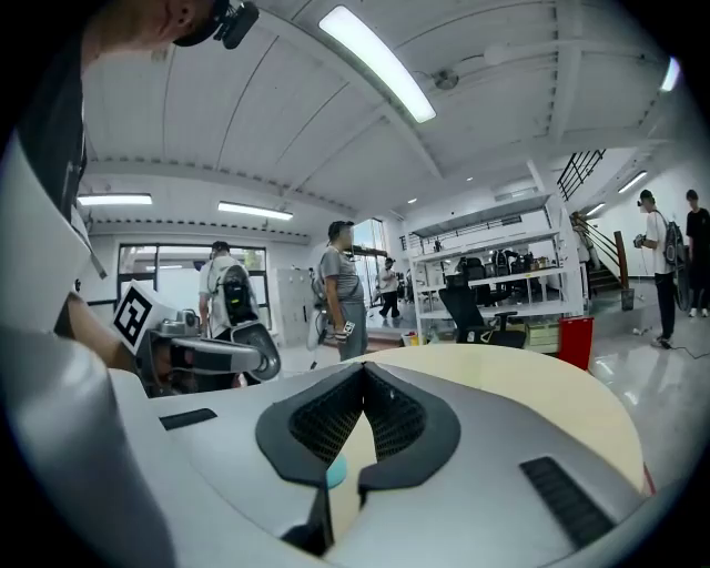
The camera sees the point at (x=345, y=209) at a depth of three hundred thirty centimetres.
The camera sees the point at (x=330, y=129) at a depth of one hundred forty-three centimetres.
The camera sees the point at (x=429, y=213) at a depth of six hundred eighty-nine centimetres.
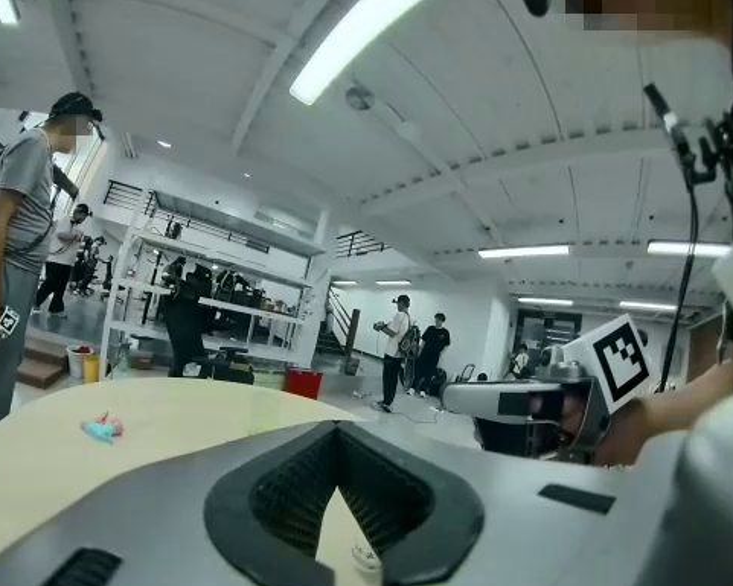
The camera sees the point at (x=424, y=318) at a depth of five hundred forty-nine centimetres.
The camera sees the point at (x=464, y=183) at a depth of two hundred nineteen centimetres.
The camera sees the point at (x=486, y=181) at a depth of two hundred eight centimetres.
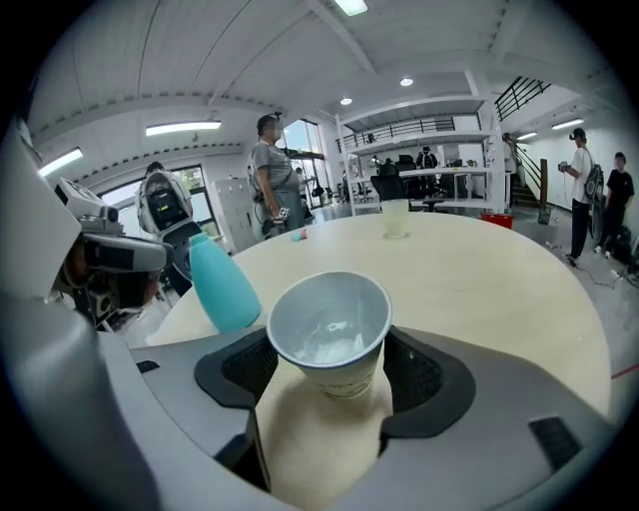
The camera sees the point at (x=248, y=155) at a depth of three hundred sixty-nine centimetres.
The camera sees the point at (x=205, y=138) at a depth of two hundred thirty-two centimetres.
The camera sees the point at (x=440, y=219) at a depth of forty-nine centimetres.
